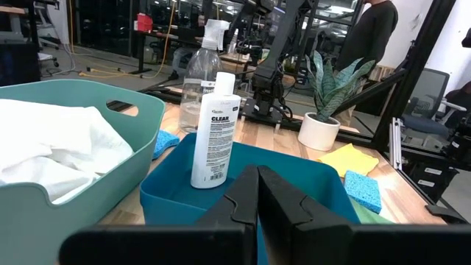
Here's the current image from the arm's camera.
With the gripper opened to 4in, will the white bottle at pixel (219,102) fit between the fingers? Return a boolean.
True

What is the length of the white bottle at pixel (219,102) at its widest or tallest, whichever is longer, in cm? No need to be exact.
18cm or so.

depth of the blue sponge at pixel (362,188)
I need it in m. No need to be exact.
That's 0.45m.

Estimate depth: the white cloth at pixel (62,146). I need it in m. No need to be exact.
0.27m from the camera.

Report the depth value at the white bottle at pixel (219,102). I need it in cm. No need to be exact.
Depth: 33cm.

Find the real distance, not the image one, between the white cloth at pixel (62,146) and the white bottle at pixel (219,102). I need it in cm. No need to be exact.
Roughly 19cm.

